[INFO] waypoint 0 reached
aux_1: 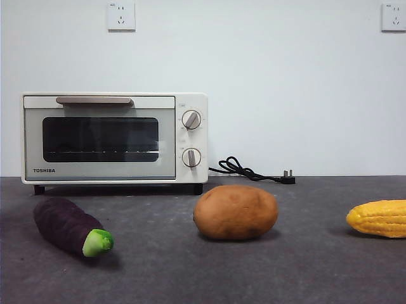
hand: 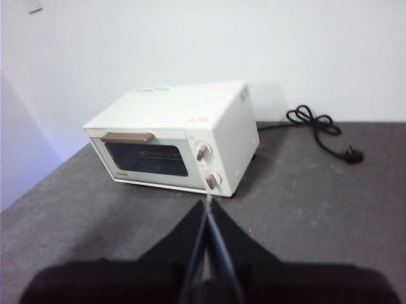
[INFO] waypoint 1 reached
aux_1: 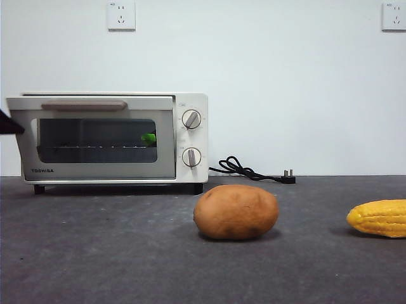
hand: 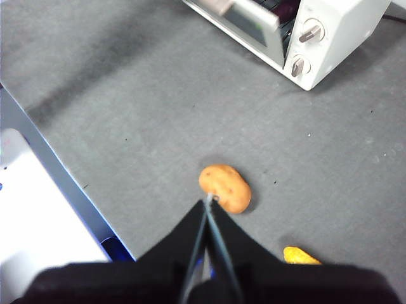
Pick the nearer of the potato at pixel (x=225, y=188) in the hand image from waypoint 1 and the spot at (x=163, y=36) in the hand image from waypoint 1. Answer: the potato at pixel (x=225, y=188) in the hand image from waypoint 1
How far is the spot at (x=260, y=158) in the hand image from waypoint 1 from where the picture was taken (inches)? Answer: approx. 20.2 inches
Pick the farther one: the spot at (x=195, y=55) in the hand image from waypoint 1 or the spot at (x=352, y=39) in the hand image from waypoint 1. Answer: the spot at (x=195, y=55) in the hand image from waypoint 1
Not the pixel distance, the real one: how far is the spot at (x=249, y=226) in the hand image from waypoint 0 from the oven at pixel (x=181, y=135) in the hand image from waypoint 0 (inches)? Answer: approx. 8.9 inches
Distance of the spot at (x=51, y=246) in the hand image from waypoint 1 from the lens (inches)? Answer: approx. 17.8 inches
